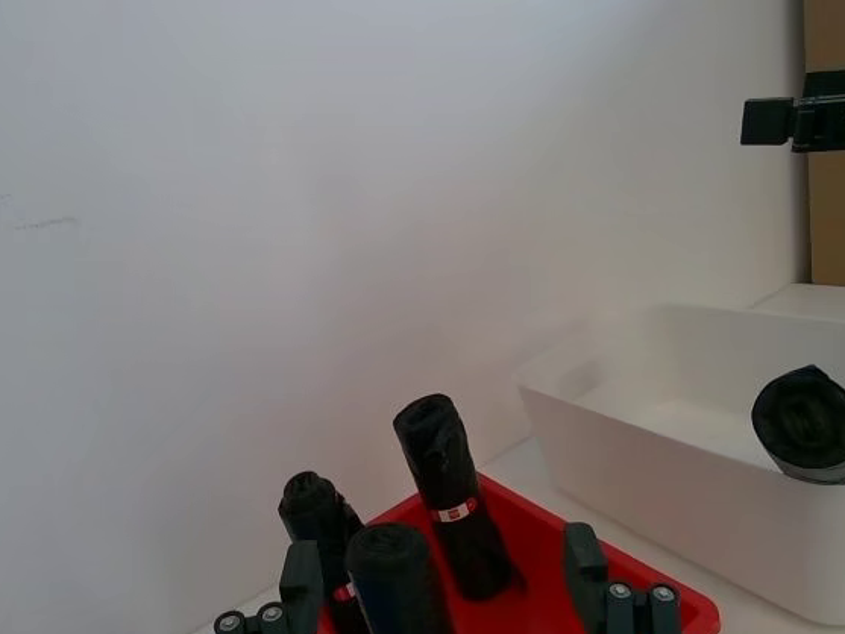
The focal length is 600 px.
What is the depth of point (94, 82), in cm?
40.9
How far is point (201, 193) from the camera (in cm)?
45.4
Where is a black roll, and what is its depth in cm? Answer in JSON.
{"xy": [430, 428], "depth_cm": 39.1}
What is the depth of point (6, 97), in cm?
38.7
